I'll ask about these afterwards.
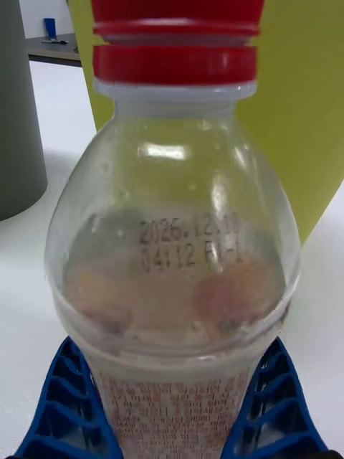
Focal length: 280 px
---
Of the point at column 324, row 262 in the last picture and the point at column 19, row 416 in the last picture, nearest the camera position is the point at column 19, row 416 in the last picture.
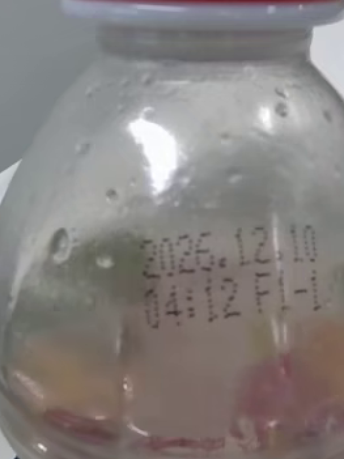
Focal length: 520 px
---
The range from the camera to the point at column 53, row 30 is 65.0 inches.
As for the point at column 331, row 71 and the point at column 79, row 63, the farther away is the point at column 79, row 63.
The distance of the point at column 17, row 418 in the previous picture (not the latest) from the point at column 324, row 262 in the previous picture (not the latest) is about 11.4 inches.
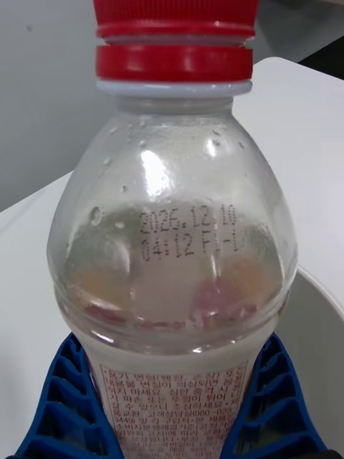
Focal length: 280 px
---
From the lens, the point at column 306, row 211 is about 20.6 inches away.
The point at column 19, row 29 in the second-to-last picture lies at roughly 63.2 inches from the camera.
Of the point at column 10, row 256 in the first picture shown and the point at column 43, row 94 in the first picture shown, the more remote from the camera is the point at column 43, row 94 in the first picture shown.
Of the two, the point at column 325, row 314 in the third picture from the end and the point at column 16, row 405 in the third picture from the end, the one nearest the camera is the point at column 16, row 405 in the third picture from the end.
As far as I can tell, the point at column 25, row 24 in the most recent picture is 44.8 inches from the camera.
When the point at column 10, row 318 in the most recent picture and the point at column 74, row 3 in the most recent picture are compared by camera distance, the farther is the point at column 74, row 3 in the most recent picture.
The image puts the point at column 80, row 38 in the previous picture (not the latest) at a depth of 67.1 inches.
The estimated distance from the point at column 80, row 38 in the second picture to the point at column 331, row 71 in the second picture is 44.2 inches.
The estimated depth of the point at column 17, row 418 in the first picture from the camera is 6.7 inches.
